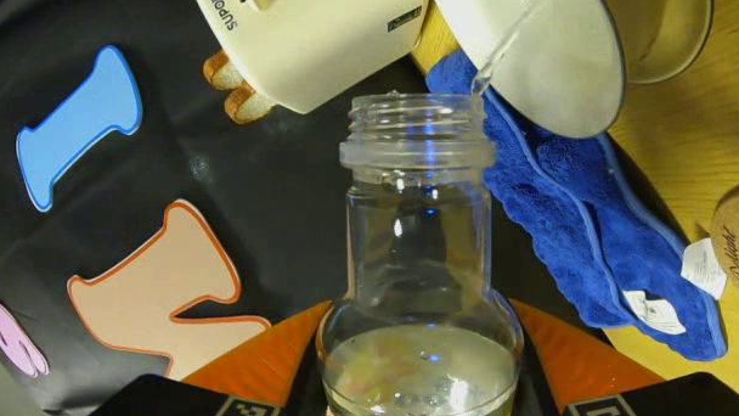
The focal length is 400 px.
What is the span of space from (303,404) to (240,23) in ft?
0.800

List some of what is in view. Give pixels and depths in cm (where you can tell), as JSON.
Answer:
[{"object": "cream toaster", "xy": [309, 1], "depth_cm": 22.1}, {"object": "blue terry towel", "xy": [586, 237]}, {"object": "pale round ceramic teacup", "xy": [523, 13], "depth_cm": 9.4}, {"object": "clear plastic water bottle", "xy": [422, 312]}]

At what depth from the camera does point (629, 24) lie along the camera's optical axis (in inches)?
2.61

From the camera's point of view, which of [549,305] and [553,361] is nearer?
[553,361]

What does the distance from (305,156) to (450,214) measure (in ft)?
1.201

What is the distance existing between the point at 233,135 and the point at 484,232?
1.330ft

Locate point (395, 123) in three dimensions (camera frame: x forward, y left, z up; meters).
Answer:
(0.089, -0.006, 0.022)

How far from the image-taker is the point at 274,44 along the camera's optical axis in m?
0.231

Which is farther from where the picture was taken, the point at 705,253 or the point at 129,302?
the point at 129,302

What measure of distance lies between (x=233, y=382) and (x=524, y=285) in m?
0.437

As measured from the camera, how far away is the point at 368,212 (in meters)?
0.095

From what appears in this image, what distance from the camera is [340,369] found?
0.097 m

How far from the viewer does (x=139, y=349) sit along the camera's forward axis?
43.4 cm

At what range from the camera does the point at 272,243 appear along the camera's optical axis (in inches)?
17.27

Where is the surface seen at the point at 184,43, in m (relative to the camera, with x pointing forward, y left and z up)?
(0.418, 0.248, 0.225)

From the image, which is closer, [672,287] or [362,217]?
[362,217]

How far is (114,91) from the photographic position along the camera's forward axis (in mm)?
434

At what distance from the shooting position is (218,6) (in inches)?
8.59
